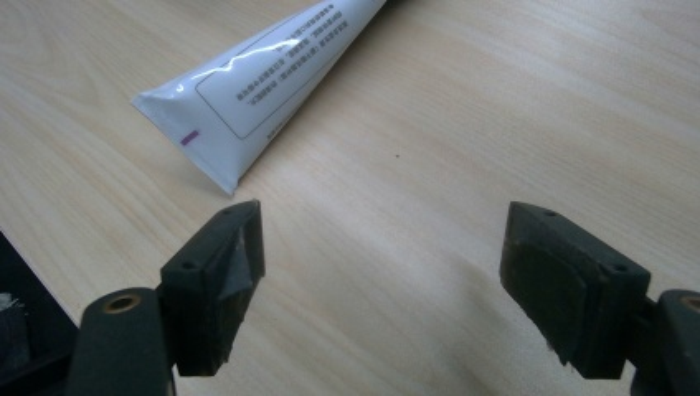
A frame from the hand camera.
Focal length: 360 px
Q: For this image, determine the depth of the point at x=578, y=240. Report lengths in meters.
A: 0.072
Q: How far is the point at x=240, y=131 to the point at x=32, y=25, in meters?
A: 0.169
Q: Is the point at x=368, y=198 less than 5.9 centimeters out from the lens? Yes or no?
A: no
